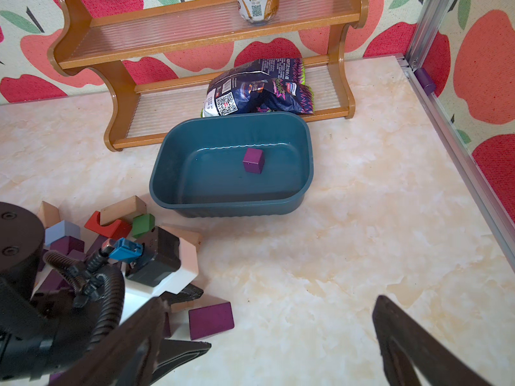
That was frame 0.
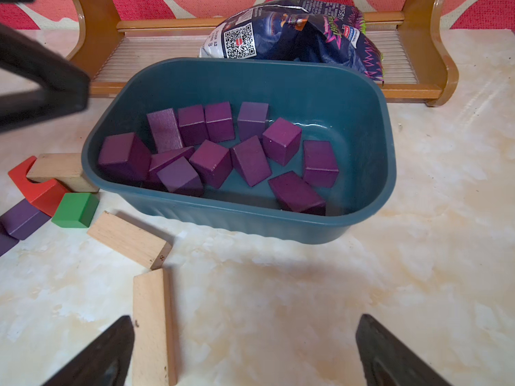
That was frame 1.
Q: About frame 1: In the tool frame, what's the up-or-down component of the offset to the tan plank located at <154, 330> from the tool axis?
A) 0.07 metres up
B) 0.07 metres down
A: B
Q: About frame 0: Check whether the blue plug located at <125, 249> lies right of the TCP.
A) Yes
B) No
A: B
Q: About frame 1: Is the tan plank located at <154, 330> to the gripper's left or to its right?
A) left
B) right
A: A
